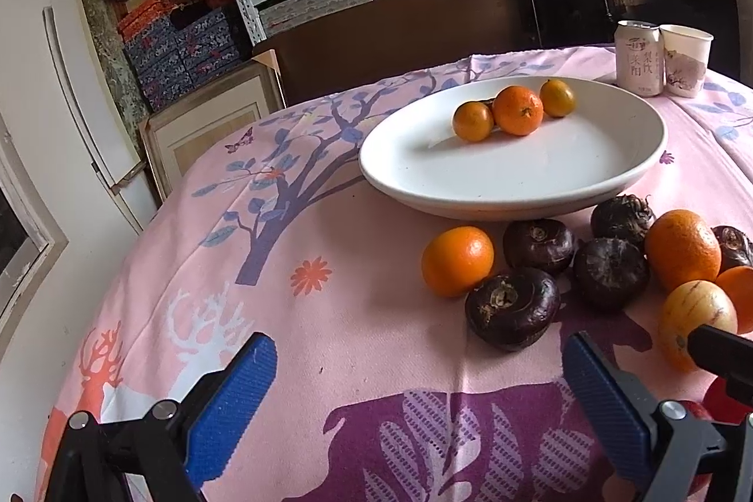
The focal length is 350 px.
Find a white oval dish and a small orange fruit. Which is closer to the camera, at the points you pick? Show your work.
White oval dish: pixel (583, 157), depth ≈ 25.2 cm
Small orange fruit: pixel (456, 261), depth ≈ 17.5 cm
Depths: 17.5 < 25.2
Answer: small orange fruit
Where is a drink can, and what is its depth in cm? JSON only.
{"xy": [638, 41], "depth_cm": 30.0}
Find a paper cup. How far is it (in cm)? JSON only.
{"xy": [685, 46], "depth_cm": 27.4}
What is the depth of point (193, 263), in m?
0.276
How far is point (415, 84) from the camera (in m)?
0.488
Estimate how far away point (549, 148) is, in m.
0.275
